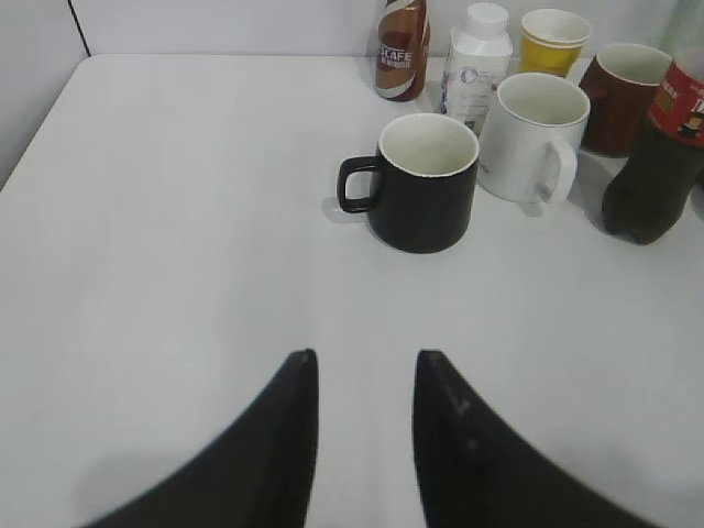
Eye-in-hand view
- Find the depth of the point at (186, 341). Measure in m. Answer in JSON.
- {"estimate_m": 0.392}
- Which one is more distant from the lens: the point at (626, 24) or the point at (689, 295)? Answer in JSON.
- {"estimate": "point at (626, 24)"}
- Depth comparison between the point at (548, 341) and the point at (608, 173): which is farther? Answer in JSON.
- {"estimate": "point at (608, 173)"}
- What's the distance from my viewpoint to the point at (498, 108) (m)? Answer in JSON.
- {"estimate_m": 0.467}
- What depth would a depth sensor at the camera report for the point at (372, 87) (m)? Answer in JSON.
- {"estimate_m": 0.630}
